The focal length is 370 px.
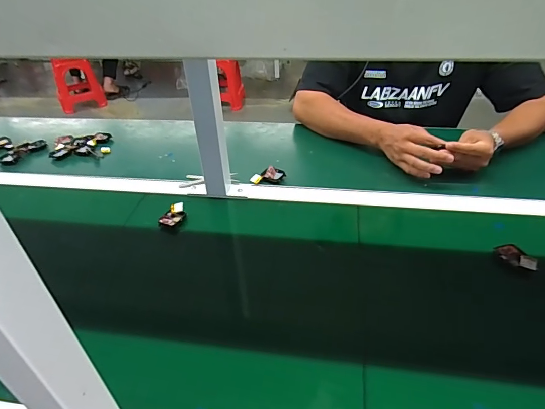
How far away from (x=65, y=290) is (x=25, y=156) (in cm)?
58.2

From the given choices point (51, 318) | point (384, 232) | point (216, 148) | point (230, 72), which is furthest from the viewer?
point (230, 72)

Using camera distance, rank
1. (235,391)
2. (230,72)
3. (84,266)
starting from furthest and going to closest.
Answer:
(230,72)
(84,266)
(235,391)

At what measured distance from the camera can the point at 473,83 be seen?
886mm

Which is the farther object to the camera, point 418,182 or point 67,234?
point 418,182

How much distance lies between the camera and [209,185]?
2.261 ft

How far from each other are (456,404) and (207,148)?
19.61 inches

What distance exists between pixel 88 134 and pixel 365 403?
0.85 metres

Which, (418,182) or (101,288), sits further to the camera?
(418,182)

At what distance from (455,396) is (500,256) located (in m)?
0.24

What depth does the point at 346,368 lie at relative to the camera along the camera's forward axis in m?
0.42

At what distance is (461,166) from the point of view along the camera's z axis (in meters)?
0.70

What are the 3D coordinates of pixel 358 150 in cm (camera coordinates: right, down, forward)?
(19.5, -12.3, 84.0)

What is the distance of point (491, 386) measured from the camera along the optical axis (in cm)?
39.7

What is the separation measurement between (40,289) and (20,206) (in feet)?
1.19

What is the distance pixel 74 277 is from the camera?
1.469 ft

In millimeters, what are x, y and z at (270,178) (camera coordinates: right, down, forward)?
(-4, -51, 727)

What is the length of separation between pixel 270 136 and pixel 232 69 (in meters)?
2.02

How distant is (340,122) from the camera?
815 mm

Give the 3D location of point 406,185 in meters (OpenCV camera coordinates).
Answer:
(0.260, -0.038, 0.719)

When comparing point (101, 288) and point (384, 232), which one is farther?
point (384, 232)

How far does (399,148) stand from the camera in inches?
28.08

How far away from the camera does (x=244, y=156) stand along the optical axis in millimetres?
793
